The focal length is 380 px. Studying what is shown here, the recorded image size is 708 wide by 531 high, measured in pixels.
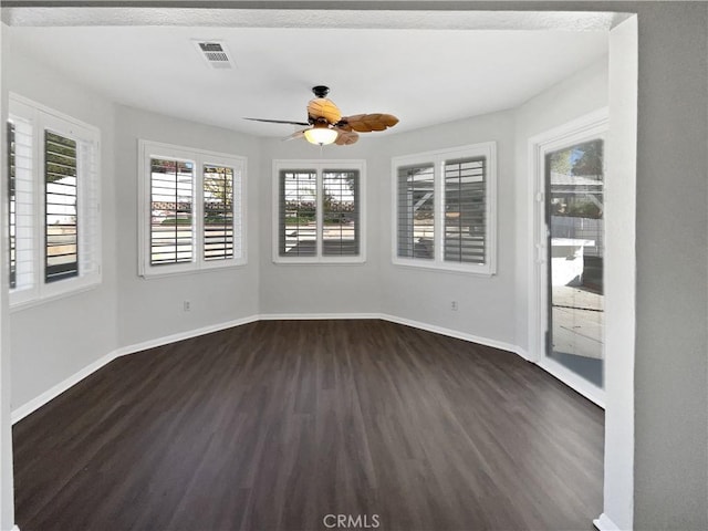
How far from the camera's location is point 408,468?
2162 mm

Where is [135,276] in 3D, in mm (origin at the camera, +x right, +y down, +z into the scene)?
(-2461, 118, 4301)

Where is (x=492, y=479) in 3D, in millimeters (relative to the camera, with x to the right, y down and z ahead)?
(752, 1160, 2068)

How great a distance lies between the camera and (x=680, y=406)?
1587 millimetres

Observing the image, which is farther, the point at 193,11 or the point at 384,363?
the point at 384,363

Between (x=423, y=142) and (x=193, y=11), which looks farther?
(x=423, y=142)

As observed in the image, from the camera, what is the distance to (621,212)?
1.66m

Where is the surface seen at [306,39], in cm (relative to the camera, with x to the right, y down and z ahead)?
(-33, -157, 265)

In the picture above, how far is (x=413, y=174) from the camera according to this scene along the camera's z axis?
207 inches

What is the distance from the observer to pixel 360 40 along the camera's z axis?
2.66m

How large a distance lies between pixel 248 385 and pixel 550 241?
123 inches

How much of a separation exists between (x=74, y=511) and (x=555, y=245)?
3955 mm

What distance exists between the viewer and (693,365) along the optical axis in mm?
1580

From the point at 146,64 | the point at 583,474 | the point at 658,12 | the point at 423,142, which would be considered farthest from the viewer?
the point at 423,142

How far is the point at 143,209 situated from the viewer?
4312 mm

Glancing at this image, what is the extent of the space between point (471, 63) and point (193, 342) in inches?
163

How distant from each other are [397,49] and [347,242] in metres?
3.19

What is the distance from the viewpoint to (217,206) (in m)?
5.09

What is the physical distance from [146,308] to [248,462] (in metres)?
2.90

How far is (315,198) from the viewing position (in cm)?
566

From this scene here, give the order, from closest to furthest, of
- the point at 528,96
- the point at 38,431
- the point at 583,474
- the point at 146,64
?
the point at 583,474 → the point at 38,431 → the point at 146,64 → the point at 528,96

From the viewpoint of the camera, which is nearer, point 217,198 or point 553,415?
point 553,415

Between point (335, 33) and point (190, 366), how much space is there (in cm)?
322
